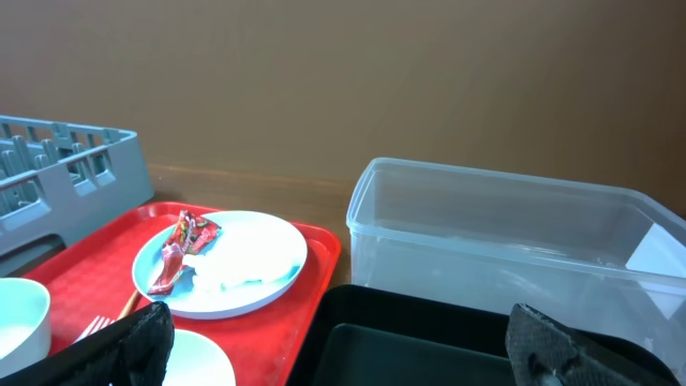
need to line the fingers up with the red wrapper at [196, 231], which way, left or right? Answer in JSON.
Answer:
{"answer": "left"}
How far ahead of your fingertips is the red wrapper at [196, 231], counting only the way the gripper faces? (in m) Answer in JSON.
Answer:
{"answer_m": 0.297}
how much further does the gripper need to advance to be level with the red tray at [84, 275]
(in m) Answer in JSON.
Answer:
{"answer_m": 0.230}
